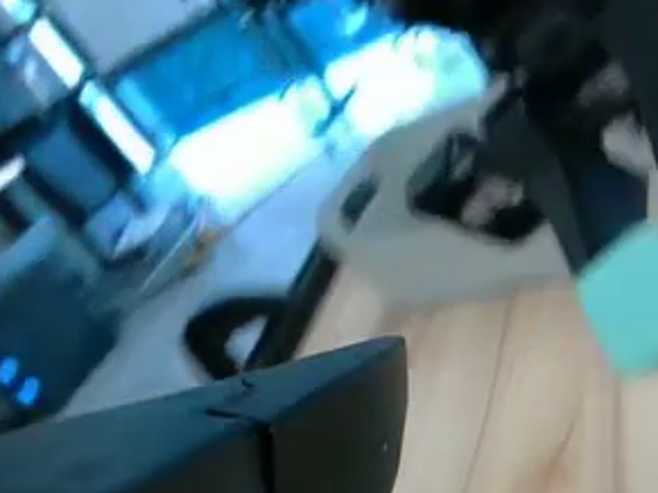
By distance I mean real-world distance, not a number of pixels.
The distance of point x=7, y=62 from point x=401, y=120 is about 4.025 m.
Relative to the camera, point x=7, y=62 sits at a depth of 4.121 m.
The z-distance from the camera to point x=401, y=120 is 0.547 m.
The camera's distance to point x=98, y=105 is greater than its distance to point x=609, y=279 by 4.359 m.
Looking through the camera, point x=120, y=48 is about 4.618 m away.
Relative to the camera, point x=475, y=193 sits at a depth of 0.284 m.
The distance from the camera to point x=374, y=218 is 0.526 m.
